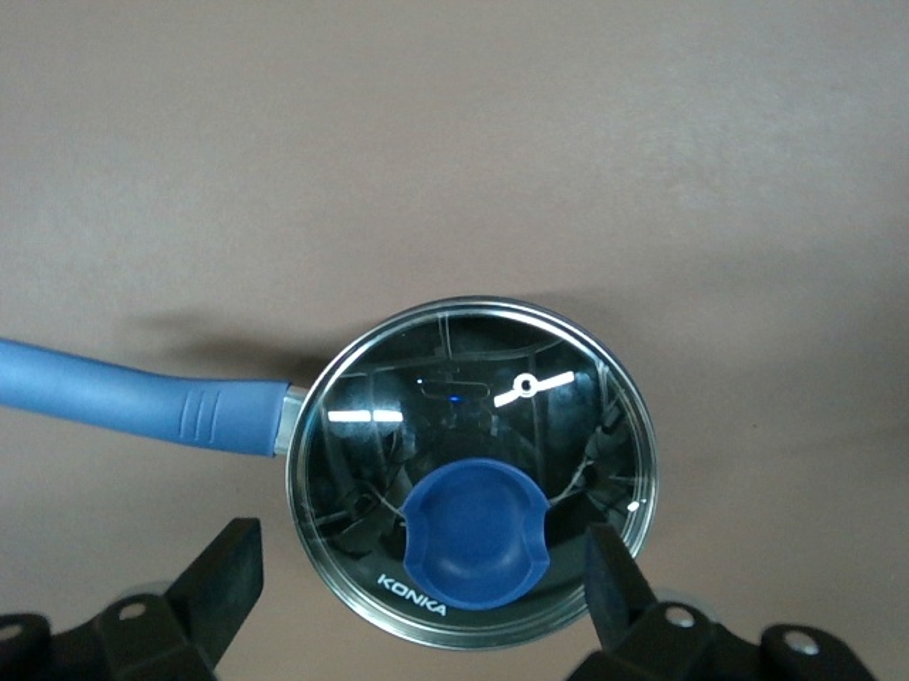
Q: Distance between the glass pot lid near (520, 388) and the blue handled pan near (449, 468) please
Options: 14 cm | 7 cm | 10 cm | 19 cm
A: 7 cm
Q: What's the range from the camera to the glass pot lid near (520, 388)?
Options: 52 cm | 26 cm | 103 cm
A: 26 cm
